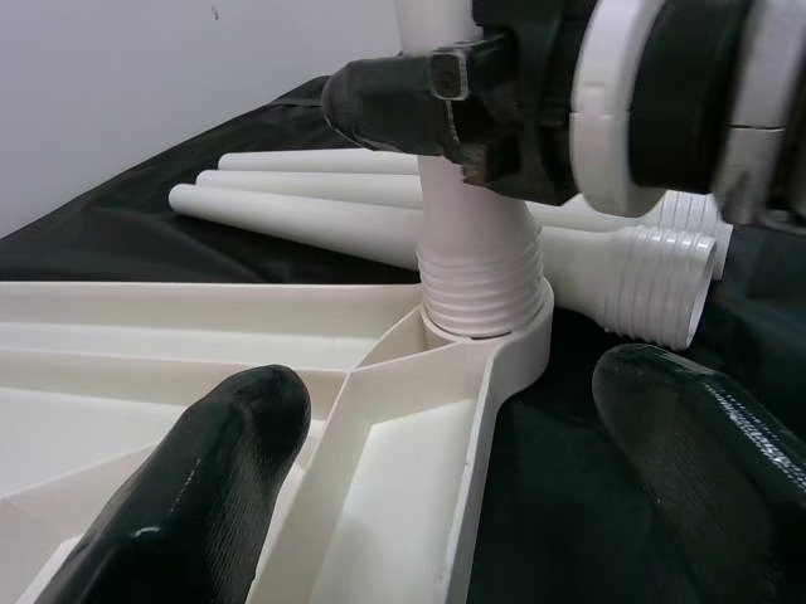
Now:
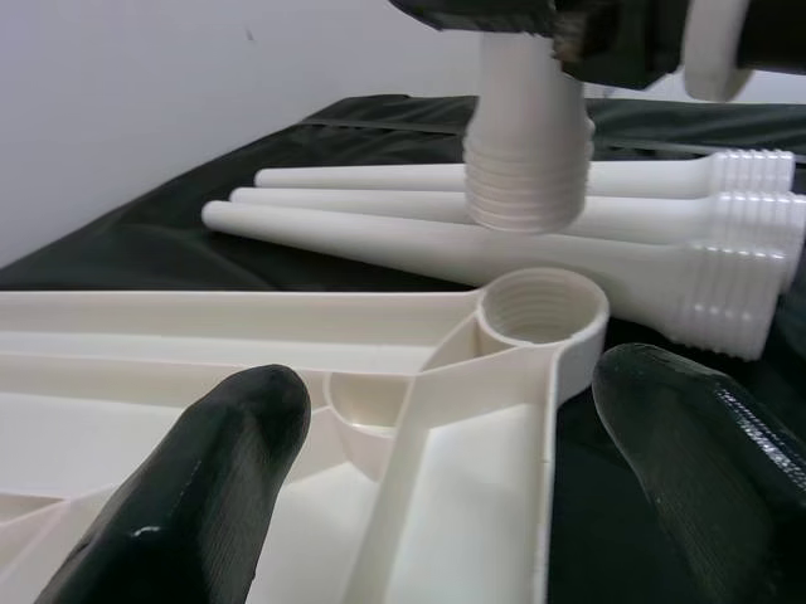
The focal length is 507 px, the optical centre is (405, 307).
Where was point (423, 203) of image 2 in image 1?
[382, 188]
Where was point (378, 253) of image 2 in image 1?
[335, 240]
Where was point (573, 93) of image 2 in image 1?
moved
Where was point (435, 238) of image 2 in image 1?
[387, 226]
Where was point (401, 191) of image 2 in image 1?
[362, 176]
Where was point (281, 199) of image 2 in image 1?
[245, 184]
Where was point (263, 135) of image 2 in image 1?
[238, 113]
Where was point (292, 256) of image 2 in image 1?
[256, 241]
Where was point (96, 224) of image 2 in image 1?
[66, 208]
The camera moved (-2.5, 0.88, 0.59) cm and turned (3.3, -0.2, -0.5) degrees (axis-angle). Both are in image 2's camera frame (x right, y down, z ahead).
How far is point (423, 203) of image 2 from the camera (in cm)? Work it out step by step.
In image 1: (382, 188)
Lens distortion: small
Without the rotation = (382, 188) rotated by (-3.3, 0.2, 0.5) degrees = (385, 218)
Disparity in x = 385 - 423 = -38 px
Pixels from centre = 385 - 405 = -20 px
Depth = (focal length * move right - pixels from centre * move ahead) / disparity = (507 * (-2.5) - (-20) * 0.59) / (-38) = (-1267.5 - (-11.8)) / (-38) = -1255.7 / (-38) = 33.0 cm
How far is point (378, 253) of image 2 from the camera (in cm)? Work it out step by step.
In image 1: (335, 240)
Lens distortion: small
Without the rotation = (335, 240) rotated by (-3.3, 0.2, 0.5) degrees = (338, 269)
Disparity in x = 338 - 378 = -40 px
Pixels from centre = 338 - 405 = -67 px
Depth = (focal length * move right - pixels from centre * move ahead) / disparity = (507 * (-2.5) - (-67) * 0.59) / (-40) = (-1267.5 - (-39.53)) / (-40) = -1227.97 / (-40) = 30.7 cm
